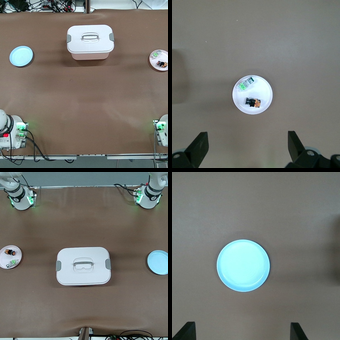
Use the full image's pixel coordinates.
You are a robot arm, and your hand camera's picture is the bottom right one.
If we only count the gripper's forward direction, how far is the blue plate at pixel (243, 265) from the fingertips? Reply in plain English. In the pointing direction, the distance still to close between the jaws and the blue plate at pixel (243, 265) is 420 millimetres.
